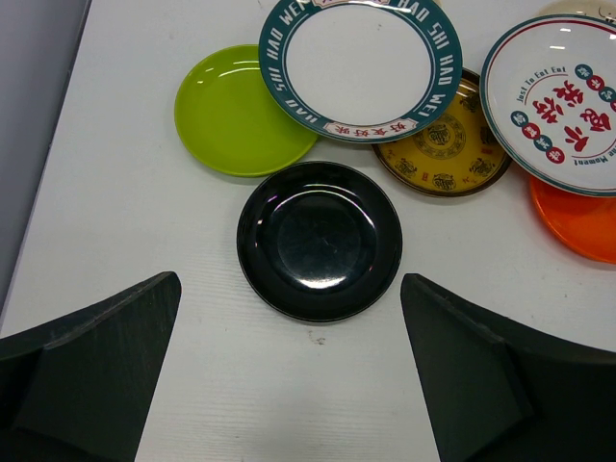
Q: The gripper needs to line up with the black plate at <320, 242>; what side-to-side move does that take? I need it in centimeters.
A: About 2.0 centimeters to the right.
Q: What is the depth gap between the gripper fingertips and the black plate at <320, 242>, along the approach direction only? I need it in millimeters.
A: 137 millimeters or so.
